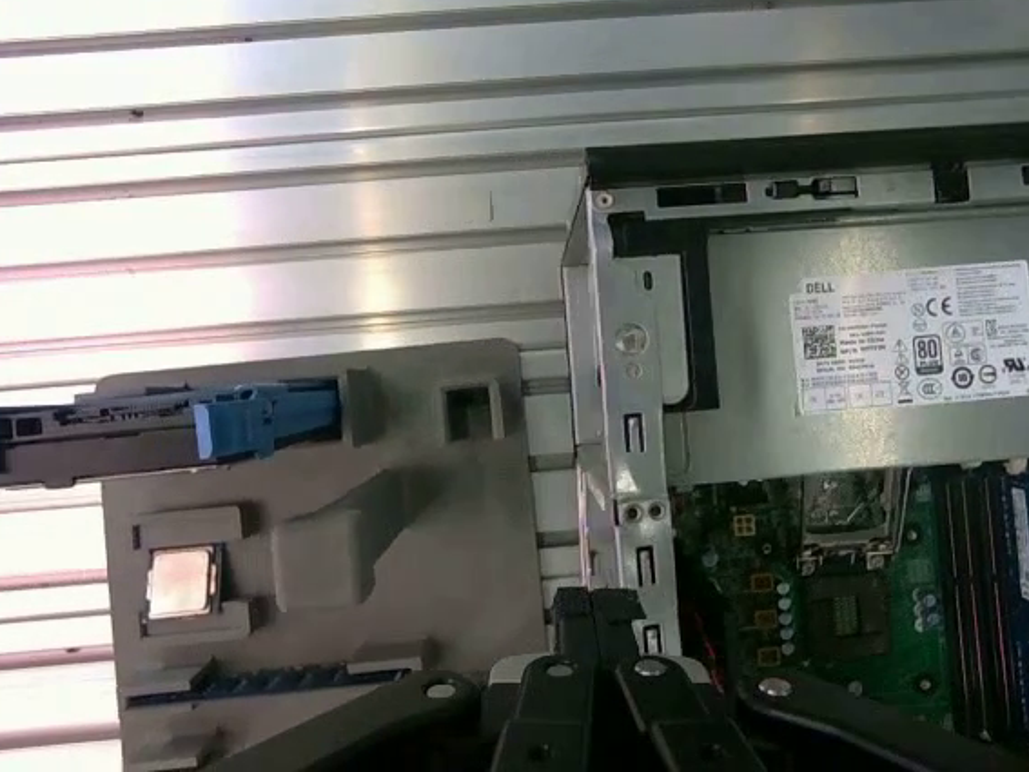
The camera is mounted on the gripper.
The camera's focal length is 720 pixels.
[request] gripper aperture needed for the small chip at [184, 573]?
(A) 3.4cm
(B) 2.3cm
[reply] A
[request] Please report the distance between the lens and the small chip at [184, 573].
(A) 35.4cm
(B) 19.9cm
[reply] A
